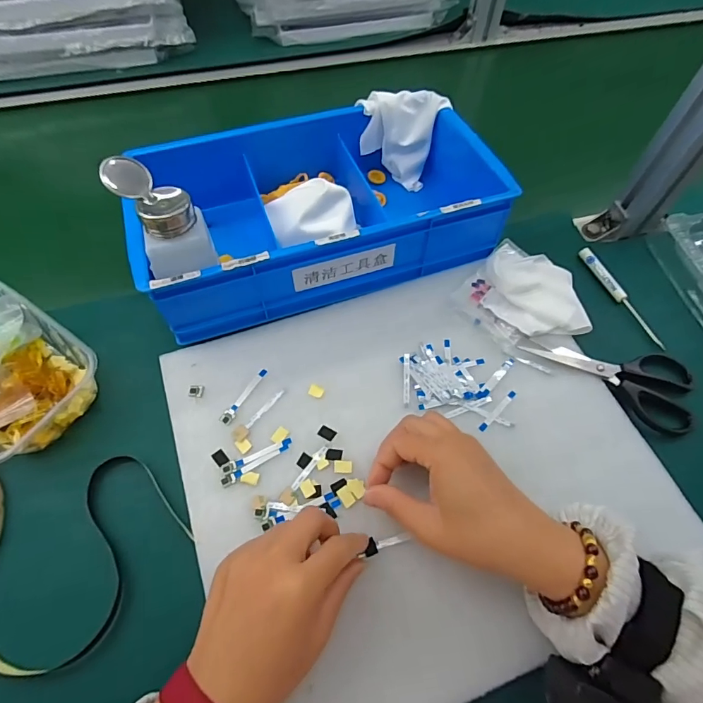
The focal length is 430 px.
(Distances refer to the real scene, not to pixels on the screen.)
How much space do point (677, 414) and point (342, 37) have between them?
2.330 feet

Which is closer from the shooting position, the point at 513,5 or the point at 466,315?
the point at 466,315

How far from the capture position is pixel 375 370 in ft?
1.320

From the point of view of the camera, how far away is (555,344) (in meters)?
0.416

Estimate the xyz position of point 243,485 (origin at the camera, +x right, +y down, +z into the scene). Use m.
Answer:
(-0.088, 0.110, 0.354)

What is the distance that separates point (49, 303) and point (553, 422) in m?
0.513

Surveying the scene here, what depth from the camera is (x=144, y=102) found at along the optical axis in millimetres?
703

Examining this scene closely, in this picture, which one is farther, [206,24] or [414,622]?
[206,24]

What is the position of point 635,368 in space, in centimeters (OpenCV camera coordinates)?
(26.4, 1.6, 40.3)

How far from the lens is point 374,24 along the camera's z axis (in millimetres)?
695

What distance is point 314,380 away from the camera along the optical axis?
1.299ft

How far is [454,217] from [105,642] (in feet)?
1.434

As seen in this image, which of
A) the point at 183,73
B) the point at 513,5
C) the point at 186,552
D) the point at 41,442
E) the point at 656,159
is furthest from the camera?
the point at 513,5

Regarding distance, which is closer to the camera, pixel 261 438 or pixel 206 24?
pixel 261 438

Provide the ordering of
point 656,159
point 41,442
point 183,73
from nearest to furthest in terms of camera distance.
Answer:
point 41,442, point 656,159, point 183,73

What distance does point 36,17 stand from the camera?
56.9cm

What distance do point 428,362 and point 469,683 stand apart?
24.2 cm

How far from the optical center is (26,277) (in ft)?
1.539

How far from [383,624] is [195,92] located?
792 millimetres

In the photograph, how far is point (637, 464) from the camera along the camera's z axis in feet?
1.196

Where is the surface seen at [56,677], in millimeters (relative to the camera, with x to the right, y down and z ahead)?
(-205, 226, 302)

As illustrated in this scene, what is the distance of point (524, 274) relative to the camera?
0.428 m

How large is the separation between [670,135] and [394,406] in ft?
1.202
